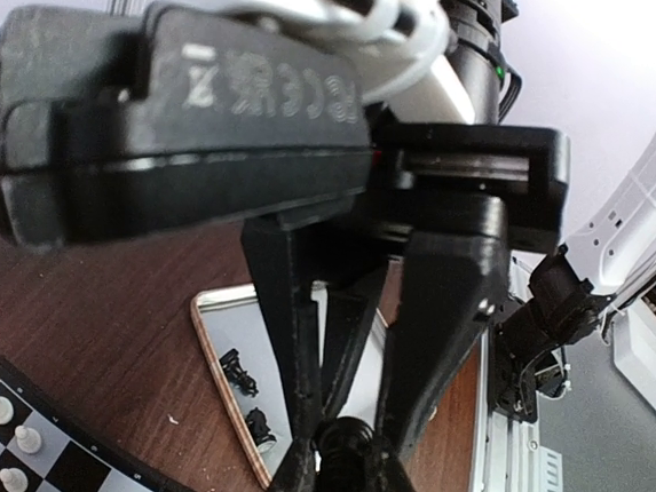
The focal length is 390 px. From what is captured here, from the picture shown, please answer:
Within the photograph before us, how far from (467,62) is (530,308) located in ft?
1.174

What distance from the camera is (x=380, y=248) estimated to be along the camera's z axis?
5.52 inches

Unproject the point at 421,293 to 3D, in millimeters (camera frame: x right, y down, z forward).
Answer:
(21, 11, 84)

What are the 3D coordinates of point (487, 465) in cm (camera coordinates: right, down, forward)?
(14.9, 20.6, 30.2)

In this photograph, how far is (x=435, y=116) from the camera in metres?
0.086

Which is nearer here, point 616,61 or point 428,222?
point 428,222

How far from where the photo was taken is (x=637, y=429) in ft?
1.350

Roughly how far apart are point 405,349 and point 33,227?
80 mm

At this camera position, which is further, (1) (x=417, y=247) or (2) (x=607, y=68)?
(2) (x=607, y=68)

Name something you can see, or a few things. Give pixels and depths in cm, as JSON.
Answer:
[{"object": "raised lettering", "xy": [265, 88], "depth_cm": 3.4}]

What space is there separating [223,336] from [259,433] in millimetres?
86

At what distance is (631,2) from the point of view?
0.329 meters

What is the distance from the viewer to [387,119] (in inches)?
3.71

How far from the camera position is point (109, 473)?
177 millimetres

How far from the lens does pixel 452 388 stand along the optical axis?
0.351 m

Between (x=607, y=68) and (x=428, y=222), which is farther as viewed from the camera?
(x=607, y=68)

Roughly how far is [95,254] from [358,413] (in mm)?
261

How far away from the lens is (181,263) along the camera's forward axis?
0.328 metres
